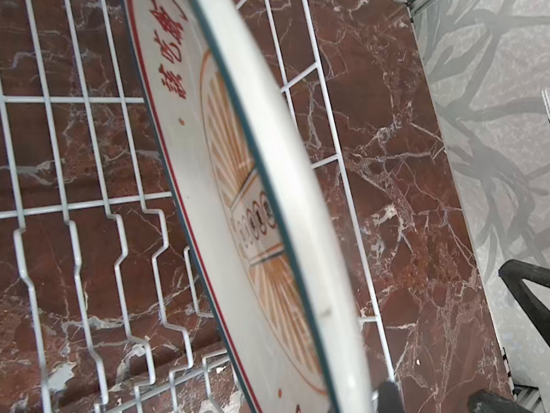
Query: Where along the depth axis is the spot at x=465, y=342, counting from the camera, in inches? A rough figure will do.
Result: 21 in.
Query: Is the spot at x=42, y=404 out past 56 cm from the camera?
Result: No.
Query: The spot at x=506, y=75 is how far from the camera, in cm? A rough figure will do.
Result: 56 cm.
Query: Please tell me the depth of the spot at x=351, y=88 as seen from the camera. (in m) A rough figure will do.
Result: 0.52 m.
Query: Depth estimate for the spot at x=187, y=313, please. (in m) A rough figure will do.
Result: 0.38 m.
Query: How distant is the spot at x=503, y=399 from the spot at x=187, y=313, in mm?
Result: 282 mm.
